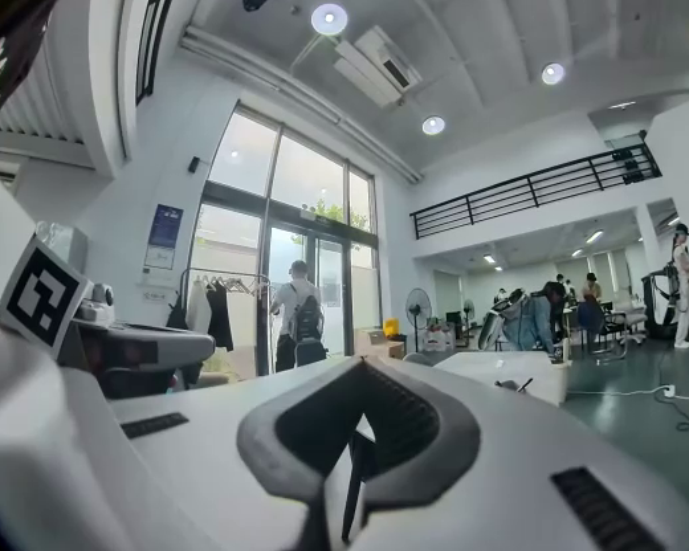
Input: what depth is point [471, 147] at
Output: around 3.707 m
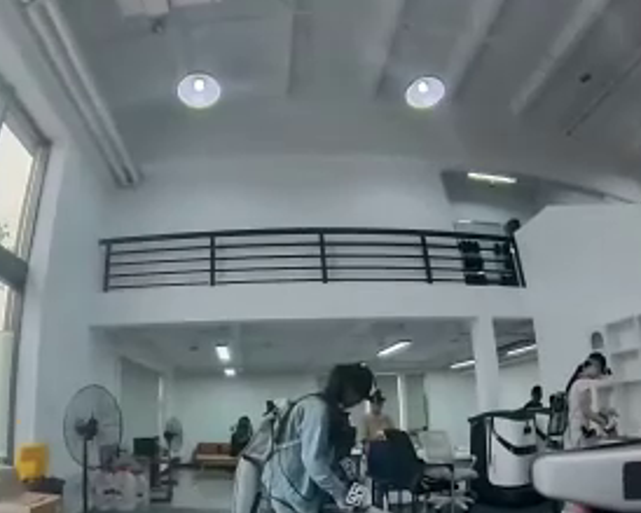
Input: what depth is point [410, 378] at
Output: around 7.127 m
